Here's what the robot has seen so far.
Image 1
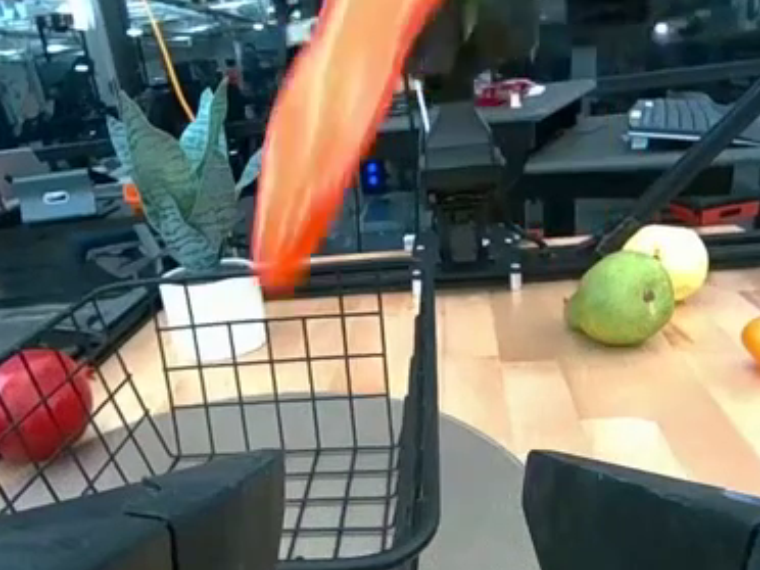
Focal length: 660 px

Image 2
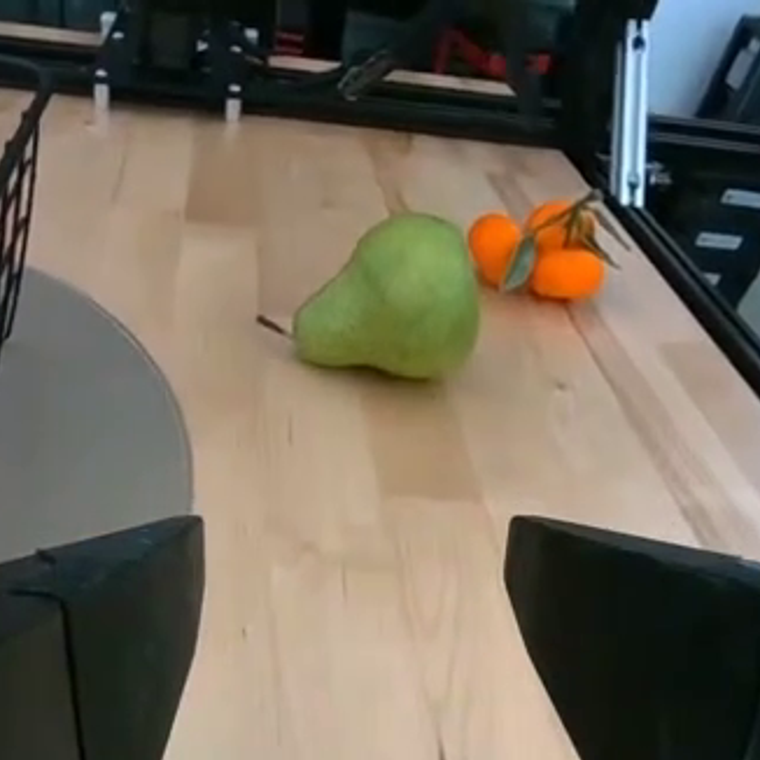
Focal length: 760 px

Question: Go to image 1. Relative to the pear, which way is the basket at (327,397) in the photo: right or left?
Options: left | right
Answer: left

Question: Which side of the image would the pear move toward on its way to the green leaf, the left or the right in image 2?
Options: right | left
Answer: right

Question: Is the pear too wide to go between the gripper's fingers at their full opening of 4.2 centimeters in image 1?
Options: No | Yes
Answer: Yes

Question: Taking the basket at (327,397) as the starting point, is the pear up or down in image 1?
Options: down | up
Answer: up

